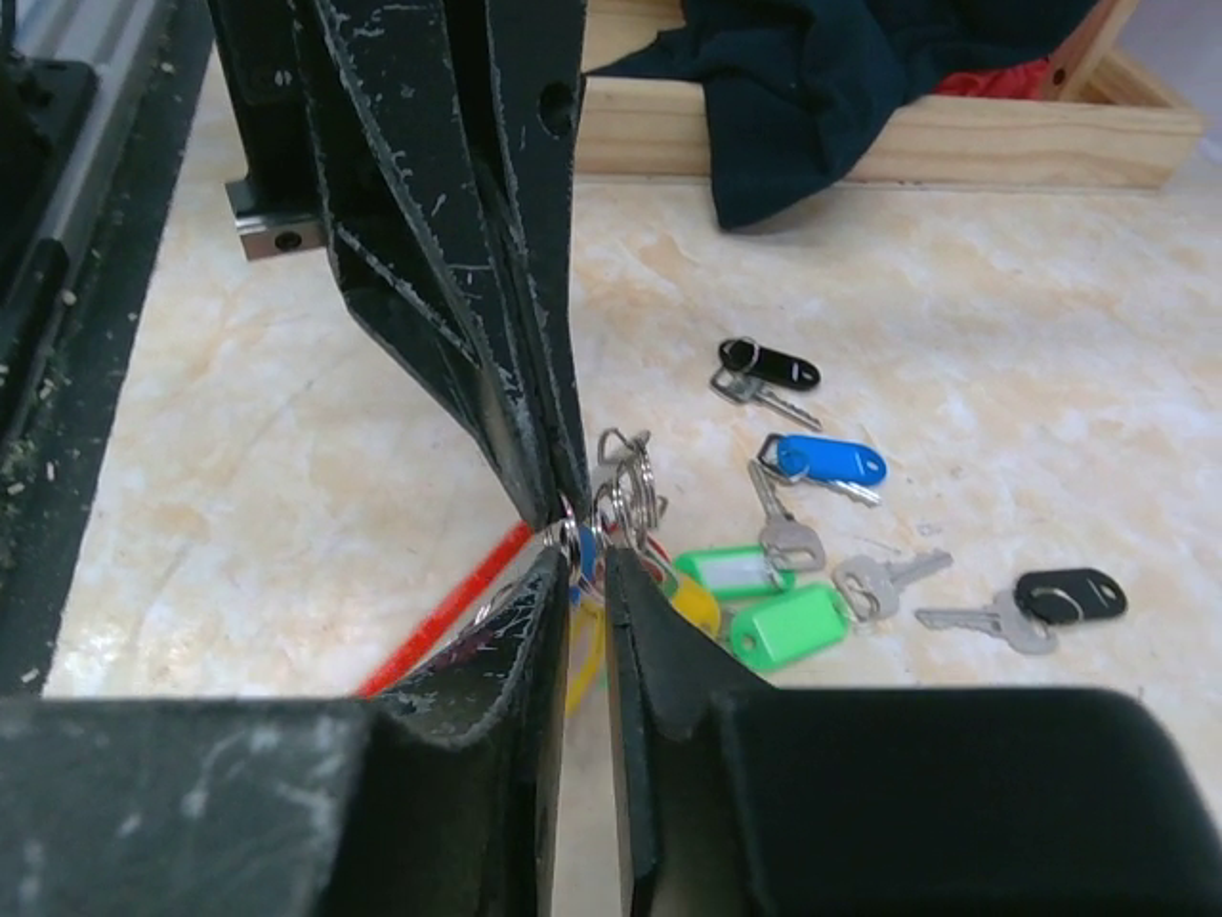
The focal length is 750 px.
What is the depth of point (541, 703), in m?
0.10
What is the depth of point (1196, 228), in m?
0.49
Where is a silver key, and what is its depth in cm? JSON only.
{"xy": [1003, 619], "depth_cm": 28.0}
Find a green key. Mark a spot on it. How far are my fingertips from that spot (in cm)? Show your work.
Where the fingertips would meet: pixel (592, 566), depth ≈ 14.9 cm
Green key: pixel (778, 631), depth ≈ 25.8 cm
Ahead = object depth − fingertip depth = 25.8 − 14.9 = 10.9 cm
Right of the fingertips ≈ 6.1 cm
Down from the fingertips ≈ 3.7 cm
Distance = √(ahead² + right² + down²) = √(10.9² + 6.1² + 3.7²) = 13.0 cm
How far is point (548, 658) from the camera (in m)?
0.11
